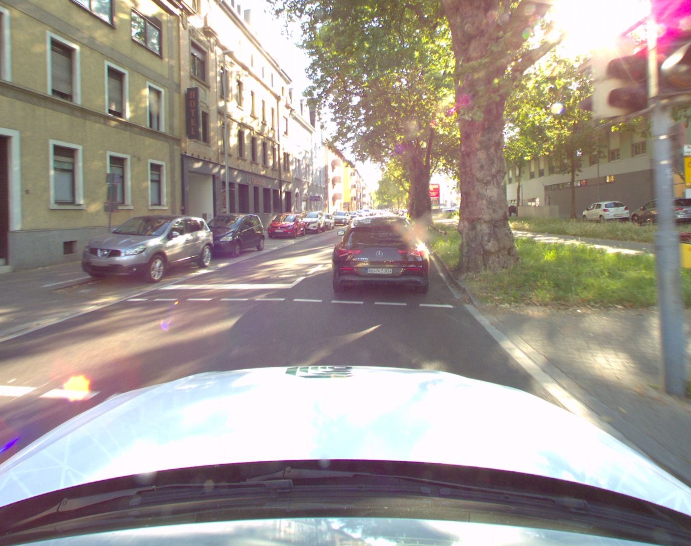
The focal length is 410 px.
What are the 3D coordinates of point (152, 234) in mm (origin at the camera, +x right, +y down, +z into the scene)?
(-4925, -955, 9961)

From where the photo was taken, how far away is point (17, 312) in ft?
21.8

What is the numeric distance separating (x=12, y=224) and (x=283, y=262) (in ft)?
24.9

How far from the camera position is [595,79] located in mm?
3954

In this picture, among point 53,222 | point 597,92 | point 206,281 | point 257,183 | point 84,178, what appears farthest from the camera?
point 257,183

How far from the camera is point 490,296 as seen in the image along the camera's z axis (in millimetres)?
7217

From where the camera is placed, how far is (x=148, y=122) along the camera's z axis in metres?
16.0

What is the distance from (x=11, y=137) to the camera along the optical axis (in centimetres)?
1009

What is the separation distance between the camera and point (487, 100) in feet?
22.9

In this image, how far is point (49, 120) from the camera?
11245 millimetres

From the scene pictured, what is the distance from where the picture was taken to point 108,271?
907 cm

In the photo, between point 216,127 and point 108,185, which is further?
point 216,127

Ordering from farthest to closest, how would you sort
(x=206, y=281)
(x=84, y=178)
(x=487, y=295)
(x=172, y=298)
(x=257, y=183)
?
(x=257, y=183), (x=84, y=178), (x=206, y=281), (x=172, y=298), (x=487, y=295)

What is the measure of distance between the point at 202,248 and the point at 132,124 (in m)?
7.29

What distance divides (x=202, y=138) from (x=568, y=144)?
27159mm

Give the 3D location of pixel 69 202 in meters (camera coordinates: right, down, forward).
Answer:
(-9.08, -2.25, 12.52)

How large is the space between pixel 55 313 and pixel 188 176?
17.1 meters

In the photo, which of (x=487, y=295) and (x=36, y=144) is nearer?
(x=487, y=295)

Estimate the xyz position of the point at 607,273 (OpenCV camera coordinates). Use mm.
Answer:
(4772, -60, 8061)

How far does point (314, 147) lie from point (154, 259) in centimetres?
4515

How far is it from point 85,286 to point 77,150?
6.08 metres

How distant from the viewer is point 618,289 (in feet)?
22.4

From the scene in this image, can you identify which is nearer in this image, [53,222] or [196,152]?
[53,222]
